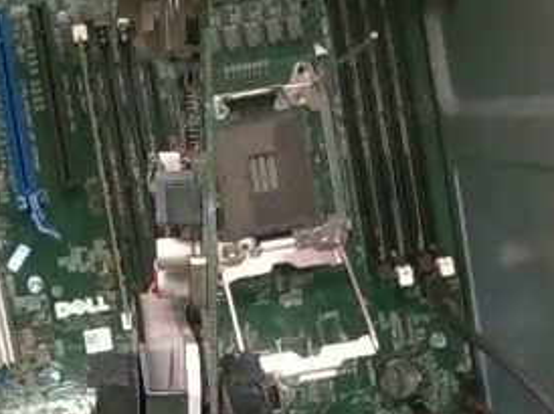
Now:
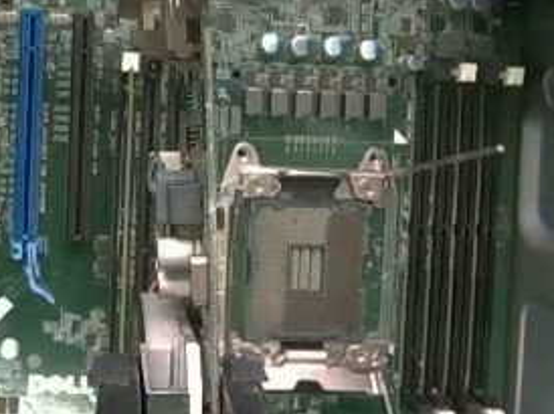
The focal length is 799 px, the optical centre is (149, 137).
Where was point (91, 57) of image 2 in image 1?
[51, 37]
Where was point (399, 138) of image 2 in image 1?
[319, 49]
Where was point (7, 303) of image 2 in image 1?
[25, 249]
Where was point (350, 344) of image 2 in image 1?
[314, 227]
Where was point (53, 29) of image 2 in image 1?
[16, 21]
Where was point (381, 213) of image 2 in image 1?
[316, 114]
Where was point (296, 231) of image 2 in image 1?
[248, 143]
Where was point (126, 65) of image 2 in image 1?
[76, 36]
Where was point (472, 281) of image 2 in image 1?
[407, 156]
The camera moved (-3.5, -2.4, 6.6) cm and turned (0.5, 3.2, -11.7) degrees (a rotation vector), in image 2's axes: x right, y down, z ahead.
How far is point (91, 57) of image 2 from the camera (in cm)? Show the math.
Same point in image 1: (51, 37)
Lens distortion: small
With the camera's turn undone = (51, 37) rotated by (-0.5, -3.2, 11.7) degrees = (28, 21)
Parallax in x = 28 − 91 = -63 px
Pixels from centre = 28 − 149 = -121 px
Depth = (focal length × move right − pixels from centre × move ahead) / parallax = (799 × (-3.5) − (-121) × 6.6) / (-63) = (-2796.5 − (-798.6)) / (-63) = -1997.9 / (-63) = 31.7 cm
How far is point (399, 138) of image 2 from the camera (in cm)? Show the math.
Same point in image 1: (319, 49)
Lens distortion: small
With the camera's turn undone = (319, 49) rotated by (-0.5, -3.2, 11.7) degrees = (286, 88)
Parallax in x = 286 − 399 = -113 px
Pixels from centre = 286 − 149 = 137 px
Depth = (focal length × move right − pixels from centre × move ahead) / parallax = (799 × (-3.5) − 137 × 6.6) / (-113) = (-2796.5 − 904.2) / (-113) = -3700.7 / (-113) = 32.7 cm
